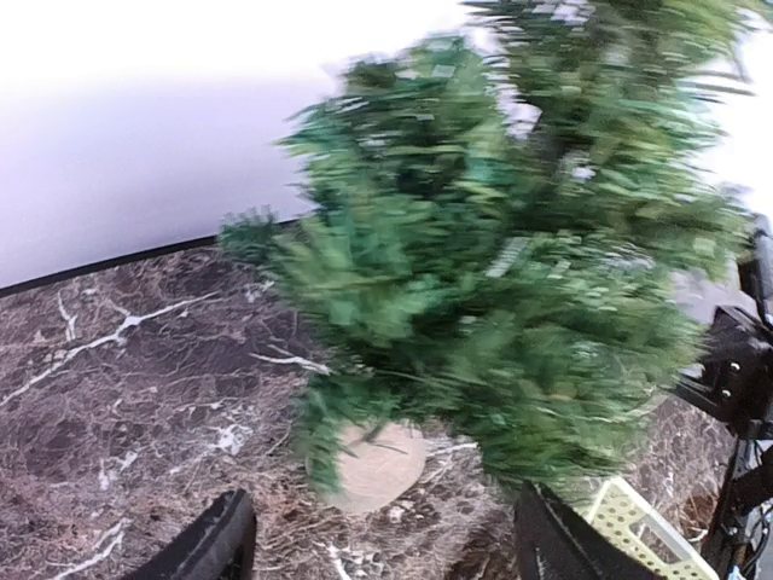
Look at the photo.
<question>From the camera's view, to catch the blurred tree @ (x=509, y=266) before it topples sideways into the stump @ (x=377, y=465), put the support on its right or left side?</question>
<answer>left</answer>
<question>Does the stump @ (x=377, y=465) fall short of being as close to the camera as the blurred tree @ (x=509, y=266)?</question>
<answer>yes</answer>
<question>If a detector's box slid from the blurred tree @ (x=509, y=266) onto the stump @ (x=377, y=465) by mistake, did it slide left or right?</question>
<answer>left</answer>
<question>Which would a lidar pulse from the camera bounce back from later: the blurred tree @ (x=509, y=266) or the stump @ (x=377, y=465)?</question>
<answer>the stump</answer>
